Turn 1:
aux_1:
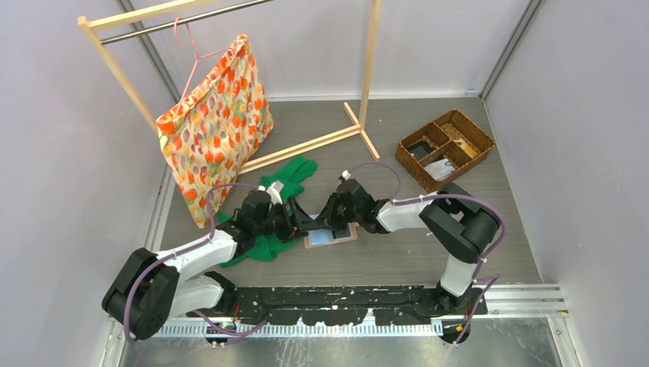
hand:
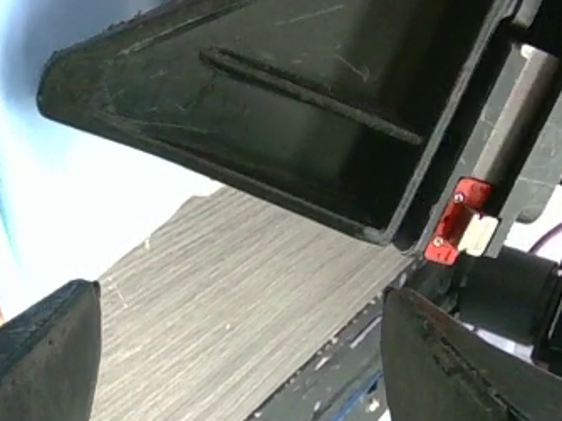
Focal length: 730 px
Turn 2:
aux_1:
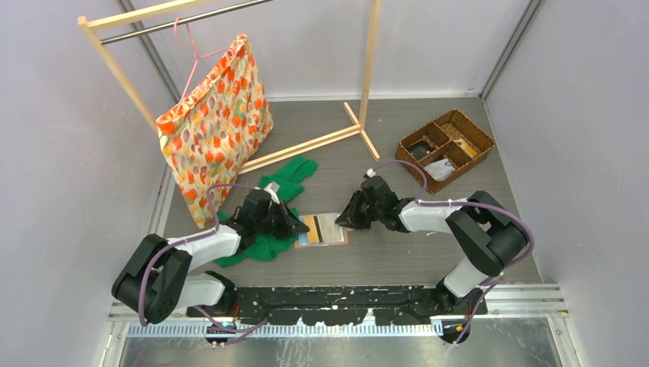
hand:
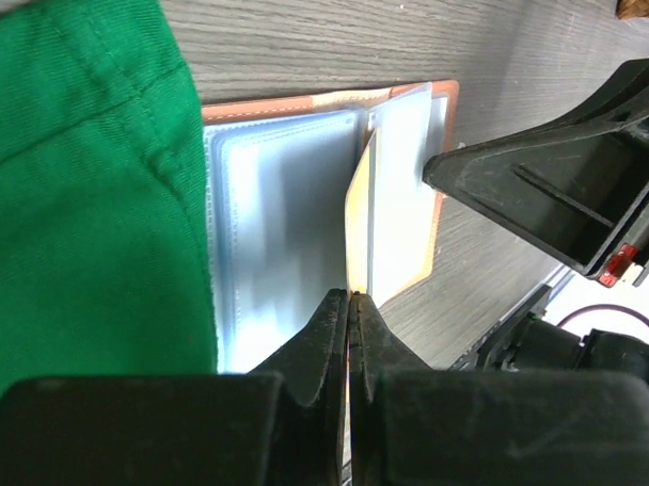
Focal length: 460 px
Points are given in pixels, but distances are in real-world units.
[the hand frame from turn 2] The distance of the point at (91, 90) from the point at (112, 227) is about 29 mm.
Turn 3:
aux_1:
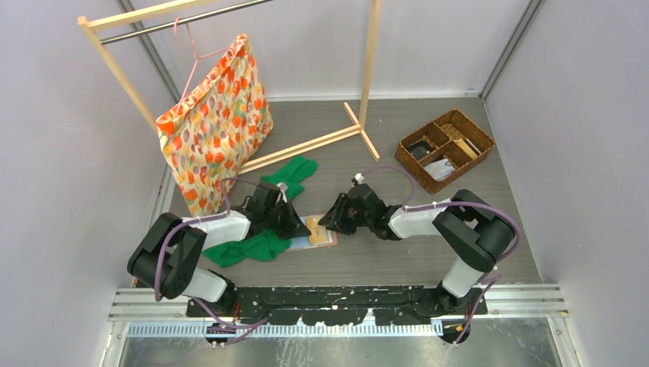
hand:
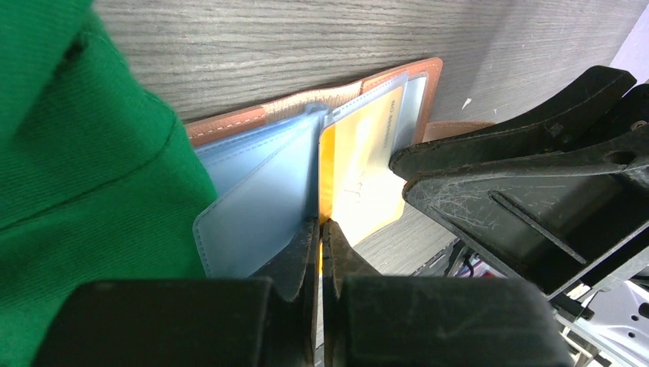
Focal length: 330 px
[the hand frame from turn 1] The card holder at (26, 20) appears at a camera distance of 152 mm.
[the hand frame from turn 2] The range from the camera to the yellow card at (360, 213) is 183 mm.
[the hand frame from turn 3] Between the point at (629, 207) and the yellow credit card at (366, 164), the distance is 107 mm.
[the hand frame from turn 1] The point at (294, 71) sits 154 mm from the camera.
